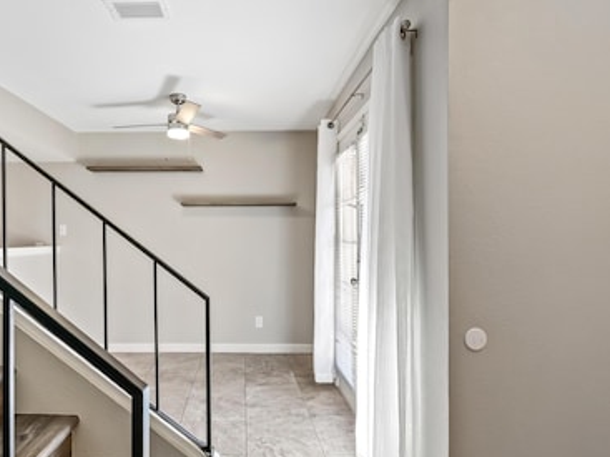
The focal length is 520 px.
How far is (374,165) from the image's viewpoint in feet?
9.14

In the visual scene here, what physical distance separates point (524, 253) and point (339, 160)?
108 inches

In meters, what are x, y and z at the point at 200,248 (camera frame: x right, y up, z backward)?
(-1.17, -0.22, -5.67)

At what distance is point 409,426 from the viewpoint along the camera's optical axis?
93.7 inches

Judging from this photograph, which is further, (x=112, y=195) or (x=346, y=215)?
(x=112, y=195)

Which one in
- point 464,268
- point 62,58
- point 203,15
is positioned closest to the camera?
point 464,268

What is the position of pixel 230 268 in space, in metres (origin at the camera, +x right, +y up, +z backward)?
(-0.84, -0.45, -5.71)

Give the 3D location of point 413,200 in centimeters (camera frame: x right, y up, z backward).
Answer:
(48, 12, -247)

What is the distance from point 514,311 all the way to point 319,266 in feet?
8.83

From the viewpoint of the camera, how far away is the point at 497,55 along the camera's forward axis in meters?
2.19

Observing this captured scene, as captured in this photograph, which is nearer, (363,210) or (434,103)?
(434,103)

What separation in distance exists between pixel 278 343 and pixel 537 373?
384 centimetres

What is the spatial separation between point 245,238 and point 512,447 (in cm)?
395

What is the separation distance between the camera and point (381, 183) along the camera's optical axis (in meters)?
2.62

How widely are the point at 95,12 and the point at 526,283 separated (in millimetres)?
2465

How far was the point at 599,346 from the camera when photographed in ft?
7.24

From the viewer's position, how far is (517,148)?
219 centimetres

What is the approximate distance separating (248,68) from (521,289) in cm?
243

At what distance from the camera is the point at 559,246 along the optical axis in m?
2.20

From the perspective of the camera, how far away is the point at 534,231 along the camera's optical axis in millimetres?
2189

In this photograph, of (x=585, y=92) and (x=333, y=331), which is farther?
(x=333, y=331)

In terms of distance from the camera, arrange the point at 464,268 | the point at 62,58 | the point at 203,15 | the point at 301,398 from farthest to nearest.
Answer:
the point at 301,398, the point at 62,58, the point at 203,15, the point at 464,268

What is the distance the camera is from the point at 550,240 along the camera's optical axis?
7.21ft
